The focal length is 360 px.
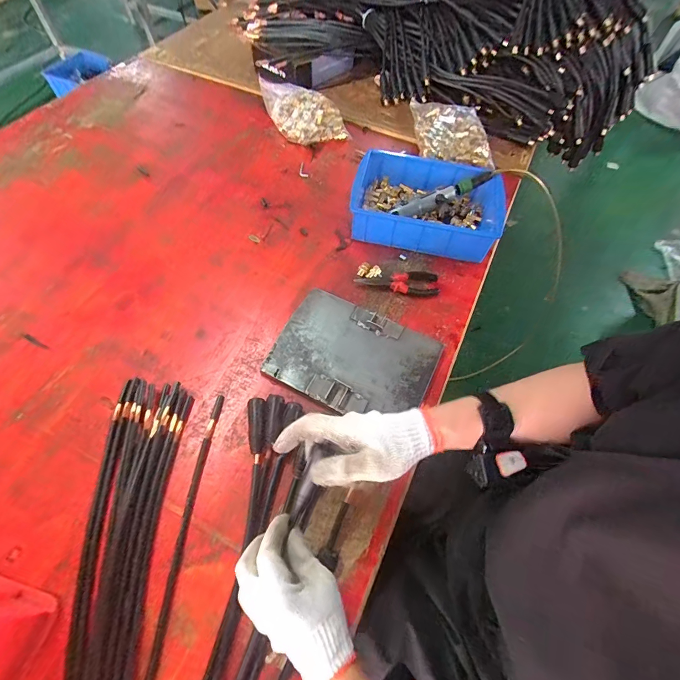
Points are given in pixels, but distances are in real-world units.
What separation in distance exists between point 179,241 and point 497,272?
57.46 inches

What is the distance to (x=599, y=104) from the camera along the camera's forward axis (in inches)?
39.10

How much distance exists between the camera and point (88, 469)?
0.50 m

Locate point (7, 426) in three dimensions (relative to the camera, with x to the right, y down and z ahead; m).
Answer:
(-0.484, 0.125, 0.522)

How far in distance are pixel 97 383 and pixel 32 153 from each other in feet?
2.14

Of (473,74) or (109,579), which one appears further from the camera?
(473,74)

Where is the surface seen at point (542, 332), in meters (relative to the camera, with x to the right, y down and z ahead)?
(0.903, -0.033, 1.595)

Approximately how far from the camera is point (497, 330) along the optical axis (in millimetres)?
1584

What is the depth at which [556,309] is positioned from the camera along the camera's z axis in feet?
5.35

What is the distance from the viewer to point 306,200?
0.82 meters

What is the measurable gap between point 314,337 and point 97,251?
47.0cm

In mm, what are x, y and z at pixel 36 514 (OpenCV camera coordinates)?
(-397, 228, 469)

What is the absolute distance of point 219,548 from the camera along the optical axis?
46.3 cm

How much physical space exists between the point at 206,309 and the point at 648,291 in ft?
6.32

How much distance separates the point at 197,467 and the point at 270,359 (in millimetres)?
190

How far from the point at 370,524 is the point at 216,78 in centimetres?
122.7

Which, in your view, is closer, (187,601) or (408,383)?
(187,601)

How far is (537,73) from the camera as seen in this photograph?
922 mm

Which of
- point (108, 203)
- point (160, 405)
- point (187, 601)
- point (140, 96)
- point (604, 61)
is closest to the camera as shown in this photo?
point (187, 601)

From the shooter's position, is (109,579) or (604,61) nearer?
(109,579)

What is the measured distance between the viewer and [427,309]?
2.206 feet

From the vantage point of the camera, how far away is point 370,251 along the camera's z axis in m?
0.74

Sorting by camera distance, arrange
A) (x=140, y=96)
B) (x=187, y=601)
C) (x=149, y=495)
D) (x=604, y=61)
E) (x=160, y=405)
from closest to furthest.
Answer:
(x=187, y=601) < (x=149, y=495) < (x=160, y=405) < (x=604, y=61) < (x=140, y=96)
